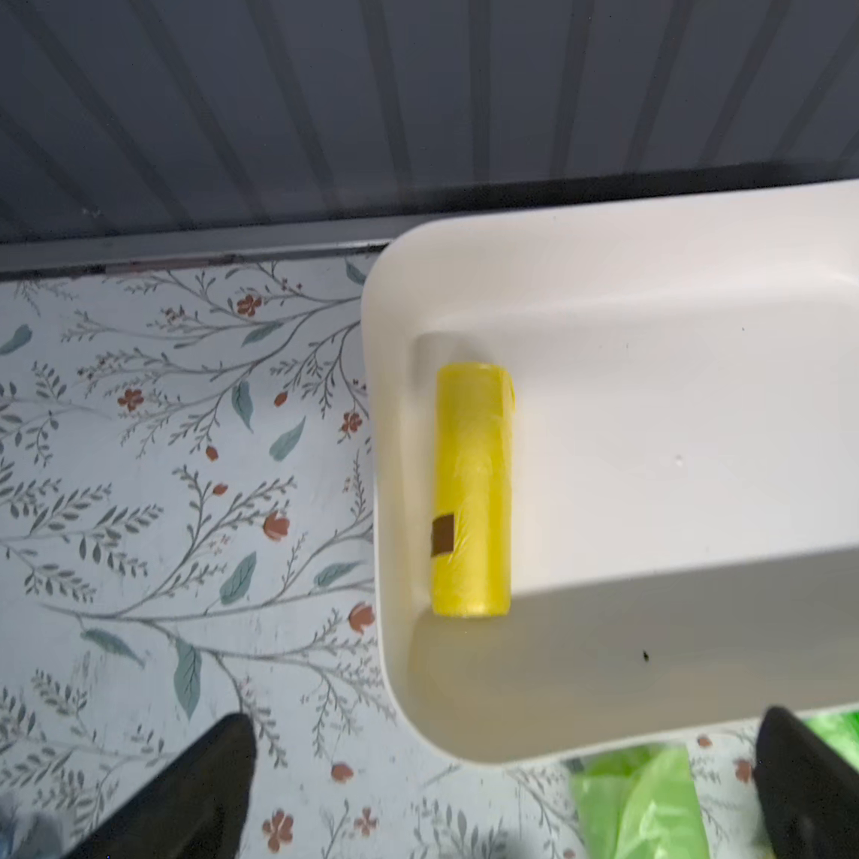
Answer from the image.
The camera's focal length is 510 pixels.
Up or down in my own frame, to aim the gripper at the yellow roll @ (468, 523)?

Move the gripper down.

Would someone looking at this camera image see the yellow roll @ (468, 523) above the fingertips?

Yes.

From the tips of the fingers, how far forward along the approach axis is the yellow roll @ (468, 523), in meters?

Looks like 0.157 meters.

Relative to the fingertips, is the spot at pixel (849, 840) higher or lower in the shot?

In the shot, the spot at pixel (849, 840) appears lower than the fingertips.

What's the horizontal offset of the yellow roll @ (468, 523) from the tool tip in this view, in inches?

It comes to 0.6 inches left.

